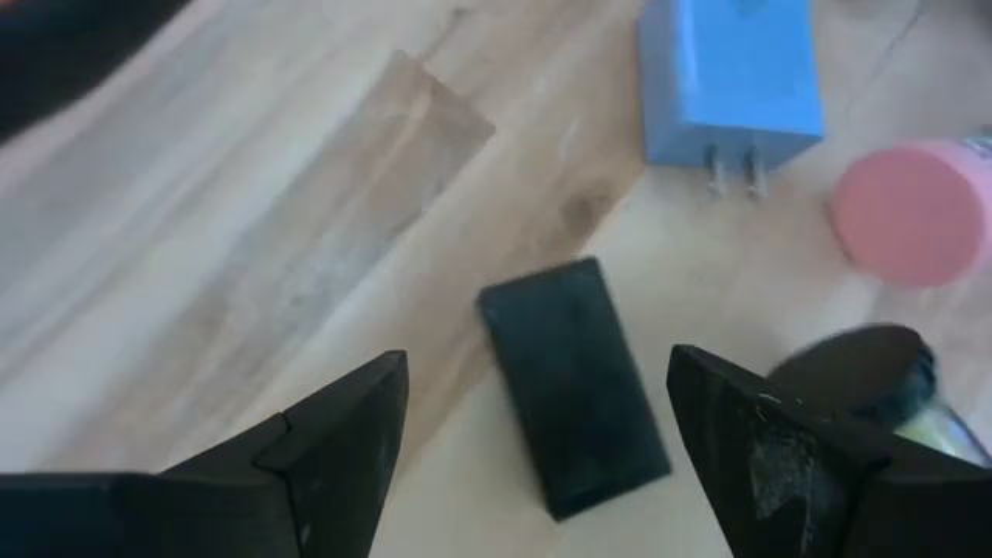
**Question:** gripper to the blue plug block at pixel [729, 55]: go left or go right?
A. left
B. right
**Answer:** B. right

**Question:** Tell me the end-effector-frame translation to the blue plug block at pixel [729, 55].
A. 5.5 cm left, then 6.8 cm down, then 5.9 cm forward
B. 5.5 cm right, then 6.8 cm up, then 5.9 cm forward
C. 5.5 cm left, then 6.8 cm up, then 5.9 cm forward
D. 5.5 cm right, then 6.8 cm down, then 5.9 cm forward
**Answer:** B. 5.5 cm right, then 6.8 cm up, then 5.9 cm forward

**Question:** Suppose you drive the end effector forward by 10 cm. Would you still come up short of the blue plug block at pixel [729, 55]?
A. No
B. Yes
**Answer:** A. No

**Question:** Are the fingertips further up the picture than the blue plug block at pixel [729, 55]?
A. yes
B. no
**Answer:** B. no

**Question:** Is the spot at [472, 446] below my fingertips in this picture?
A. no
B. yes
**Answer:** B. yes

